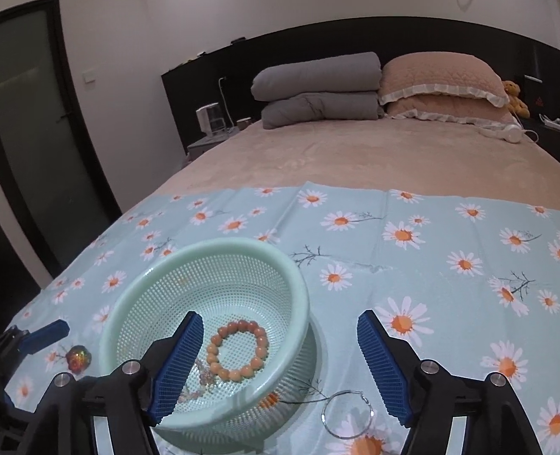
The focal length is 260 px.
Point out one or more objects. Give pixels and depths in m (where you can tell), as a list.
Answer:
- hoop earring (346, 415)
- daisy cloth (469, 326): 0.207 m
- mint basket (209, 258): 0.294 m
- orange bracelet (237, 350)

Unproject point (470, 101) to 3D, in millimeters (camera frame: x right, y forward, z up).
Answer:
(865, 856, 598)

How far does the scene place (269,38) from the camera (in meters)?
1.37

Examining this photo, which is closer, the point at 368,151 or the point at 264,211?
the point at 264,211

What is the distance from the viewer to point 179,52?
5.452 feet

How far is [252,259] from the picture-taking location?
27.5 centimetres

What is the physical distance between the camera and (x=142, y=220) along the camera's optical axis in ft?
2.05

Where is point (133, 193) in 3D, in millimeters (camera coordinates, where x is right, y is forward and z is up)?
(-1097, 1742, 272)

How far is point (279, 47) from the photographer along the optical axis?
1.39 m

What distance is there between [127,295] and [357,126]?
3.362 ft

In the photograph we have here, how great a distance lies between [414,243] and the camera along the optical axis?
1.091ft

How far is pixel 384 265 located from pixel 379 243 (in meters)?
0.05

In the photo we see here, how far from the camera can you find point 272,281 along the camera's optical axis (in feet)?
0.88

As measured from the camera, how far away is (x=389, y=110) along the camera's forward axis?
1.09 meters

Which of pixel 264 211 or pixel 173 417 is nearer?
pixel 173 417

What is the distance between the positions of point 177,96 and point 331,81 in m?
1.43

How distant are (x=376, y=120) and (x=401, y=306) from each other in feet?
3.44

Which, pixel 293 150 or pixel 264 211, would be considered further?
pixel 293 150
